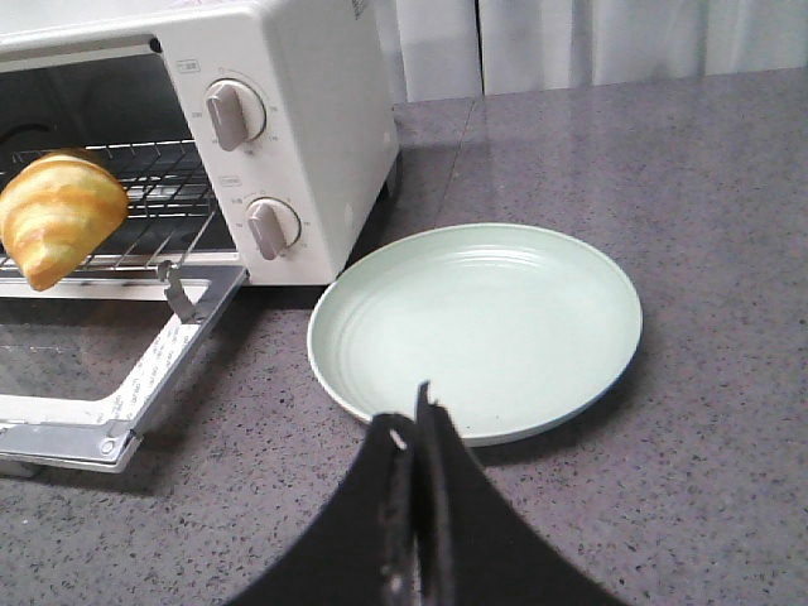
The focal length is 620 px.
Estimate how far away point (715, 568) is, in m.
0.257
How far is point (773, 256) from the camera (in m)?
0.409
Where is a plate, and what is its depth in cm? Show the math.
Pixel: (518, 321)
Edges: (308, 334), (639, 334)
Apparent size = 639 − 308 = 331 px
Real size ≈ 18.9 cm
Depth = focal length × real size ÷ apparent size = 620 × 18.9 ÷ 331 = 35.4 cm
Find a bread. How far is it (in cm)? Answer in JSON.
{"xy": [63, 205], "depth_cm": 38.5}
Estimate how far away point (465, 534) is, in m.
0.074
